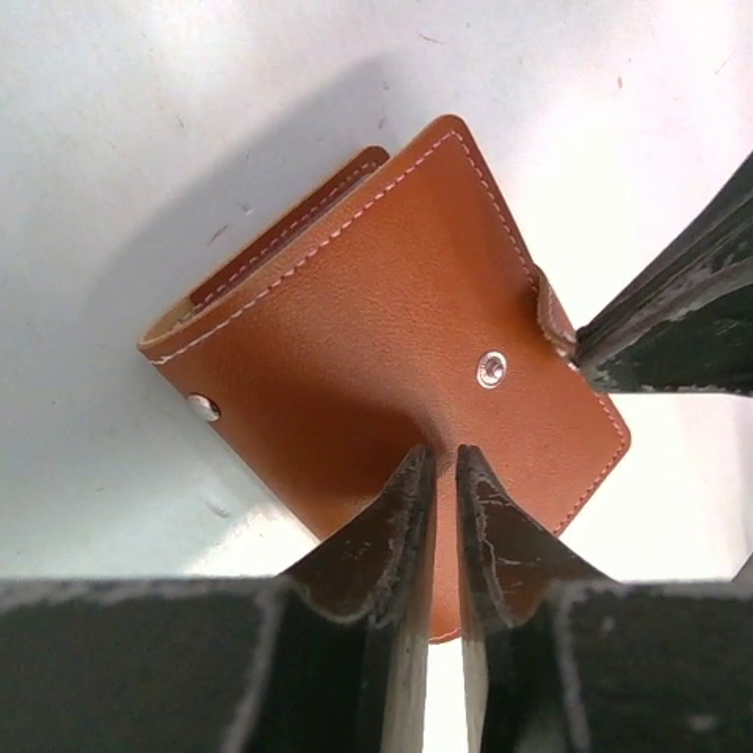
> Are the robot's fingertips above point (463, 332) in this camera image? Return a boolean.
False.
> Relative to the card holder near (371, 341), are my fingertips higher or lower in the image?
Lower.
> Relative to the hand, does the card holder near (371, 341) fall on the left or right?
Left.
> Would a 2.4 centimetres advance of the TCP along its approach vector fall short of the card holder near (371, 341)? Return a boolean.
False
